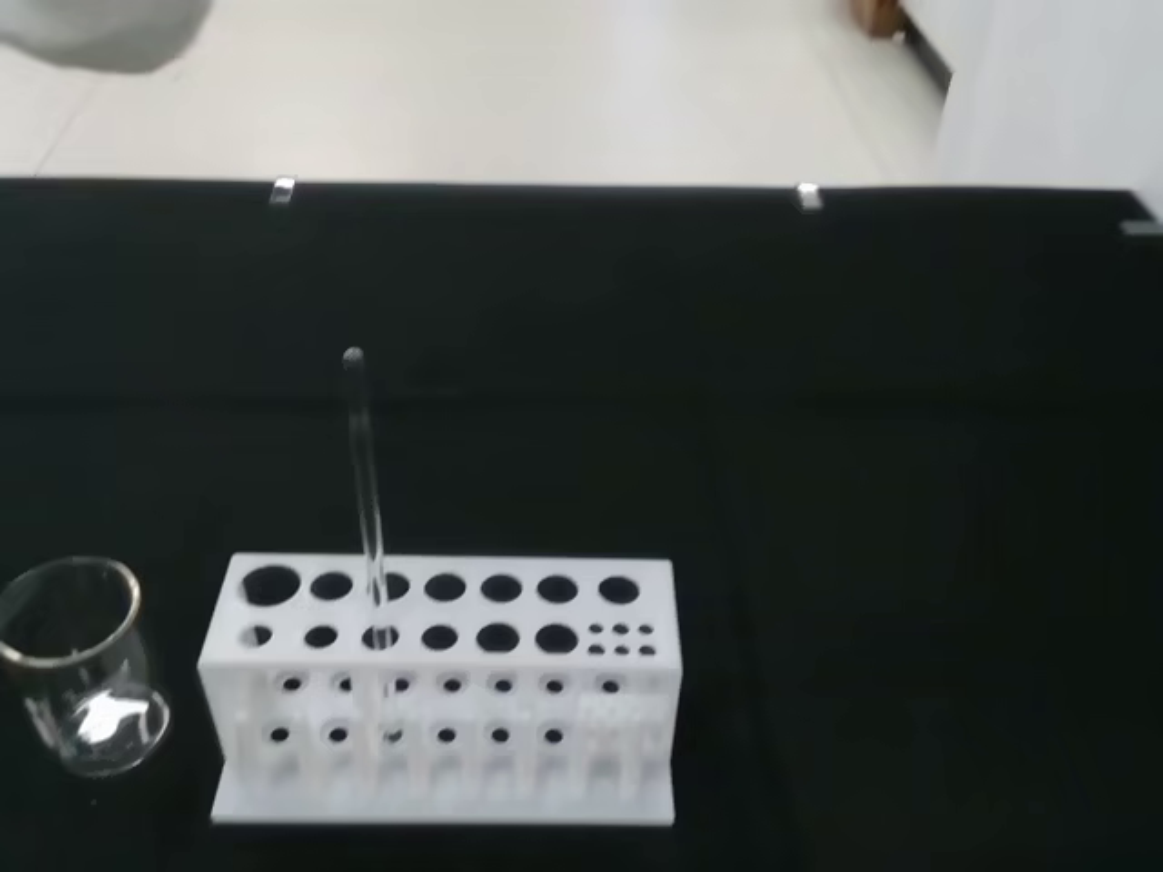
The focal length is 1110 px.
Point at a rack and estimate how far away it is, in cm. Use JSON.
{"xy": [455, 731], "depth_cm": 59.2}
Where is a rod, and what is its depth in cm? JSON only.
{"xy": [366, 482], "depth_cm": 49.8}
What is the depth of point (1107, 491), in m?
0.77
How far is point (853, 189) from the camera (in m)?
1.09
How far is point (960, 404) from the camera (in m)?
0.84
